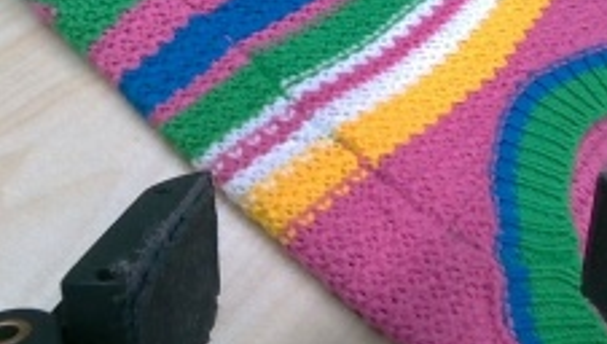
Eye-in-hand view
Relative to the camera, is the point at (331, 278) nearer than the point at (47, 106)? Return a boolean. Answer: true
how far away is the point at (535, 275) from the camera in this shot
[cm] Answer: It's about 14.1 centimeters away.
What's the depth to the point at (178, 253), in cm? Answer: About 8.2 centimeters.
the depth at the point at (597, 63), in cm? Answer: Close to 17.6 centimeters.
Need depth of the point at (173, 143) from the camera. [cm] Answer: It's roughly 16.0 centimeters from the lens.
